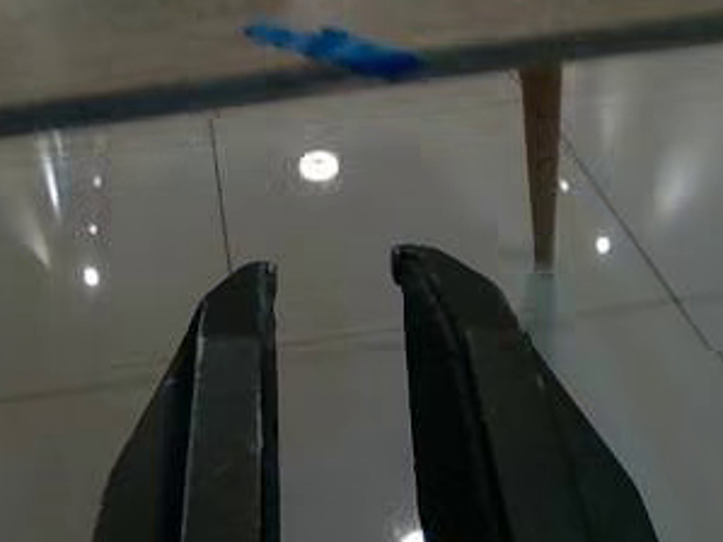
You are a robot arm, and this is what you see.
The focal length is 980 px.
In this image, the depth of the point at (126, 499) is roughly 2.9 inches.
In this image, the depth of the point at (143, 32) is roughly 16.1 inches.
In this image, the depth of the point at (85, 54) is roughly 15.6 inches.
In this image, the depth of the point at (615, 485) is roughly 3.1 inches.
